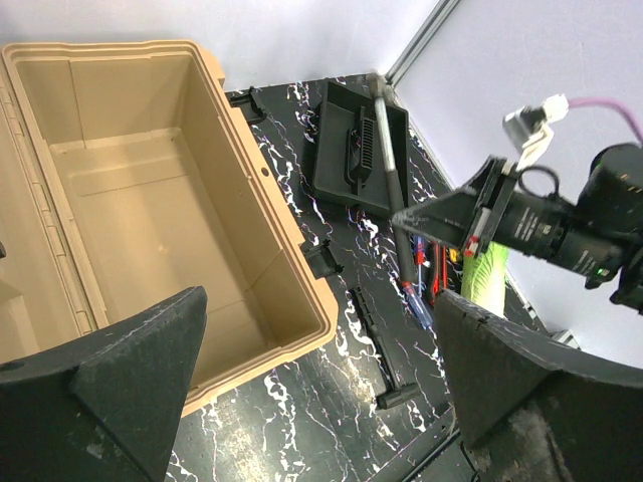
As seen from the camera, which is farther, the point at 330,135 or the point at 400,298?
the point at 330,135

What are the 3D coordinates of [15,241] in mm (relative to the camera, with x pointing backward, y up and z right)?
(-334, 3, -266)

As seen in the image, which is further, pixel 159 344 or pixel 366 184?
pixel 366 184

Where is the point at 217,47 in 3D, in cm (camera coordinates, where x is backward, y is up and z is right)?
(-63.7, 32.3, -17.3)

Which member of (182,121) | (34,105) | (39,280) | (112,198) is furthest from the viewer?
(182,121)

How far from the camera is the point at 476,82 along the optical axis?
2.769 ft

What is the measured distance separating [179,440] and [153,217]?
0.315 m

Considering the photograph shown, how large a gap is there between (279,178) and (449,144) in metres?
0.466

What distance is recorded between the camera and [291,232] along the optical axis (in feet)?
1.573

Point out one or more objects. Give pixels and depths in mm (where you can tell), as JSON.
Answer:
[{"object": "hammer shaft", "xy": [387, 141]}, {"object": "black inner tray", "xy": [352, 151], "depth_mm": 806}, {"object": "screwdriver", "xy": [417, 302], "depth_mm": 720}]

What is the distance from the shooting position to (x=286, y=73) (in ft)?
2.602

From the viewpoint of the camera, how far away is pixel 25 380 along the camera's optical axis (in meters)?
0.061

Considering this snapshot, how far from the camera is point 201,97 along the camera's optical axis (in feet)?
1.801

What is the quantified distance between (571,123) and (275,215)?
61.1 centimetres

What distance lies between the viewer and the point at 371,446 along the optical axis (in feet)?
1.942

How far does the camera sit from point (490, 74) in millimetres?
814

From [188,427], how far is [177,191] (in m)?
0.347

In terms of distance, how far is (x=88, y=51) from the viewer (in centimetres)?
46.8
